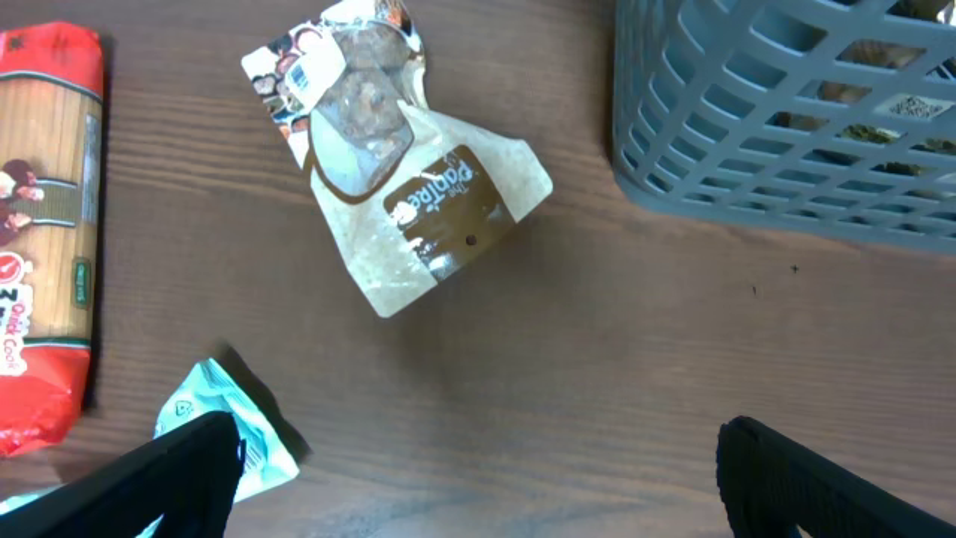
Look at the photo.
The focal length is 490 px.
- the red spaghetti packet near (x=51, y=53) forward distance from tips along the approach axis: 29 cm
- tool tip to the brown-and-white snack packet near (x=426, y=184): 24 cm
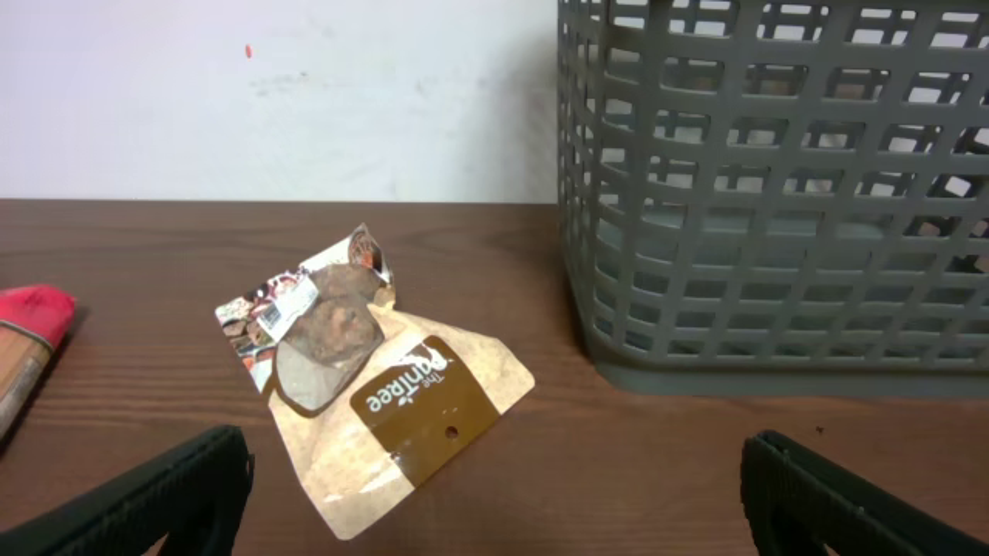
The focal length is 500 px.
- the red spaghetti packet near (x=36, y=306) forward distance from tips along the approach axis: 23 cm
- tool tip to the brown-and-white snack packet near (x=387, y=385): 22 cm
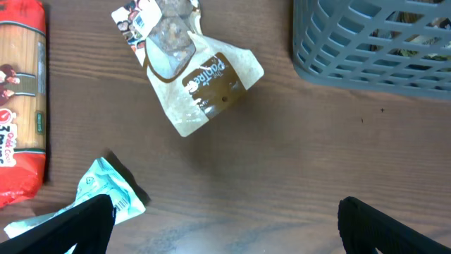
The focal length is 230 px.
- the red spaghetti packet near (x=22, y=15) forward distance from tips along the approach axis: 29 cm
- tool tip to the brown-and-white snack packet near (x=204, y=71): 24 cm
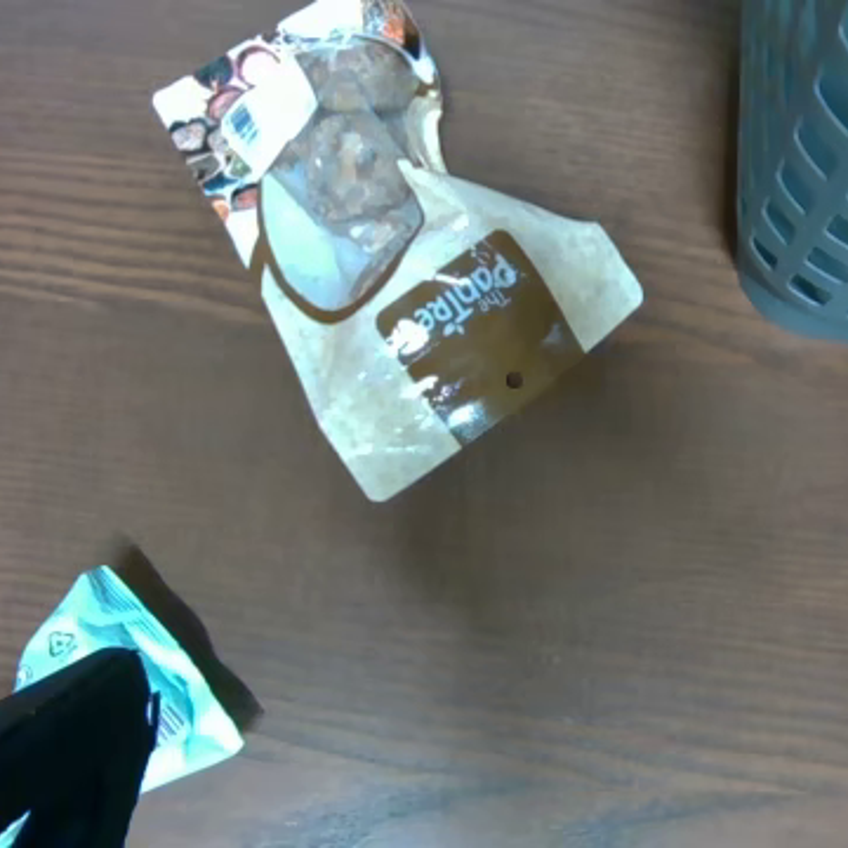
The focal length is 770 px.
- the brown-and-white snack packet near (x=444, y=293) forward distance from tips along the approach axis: 24 cm
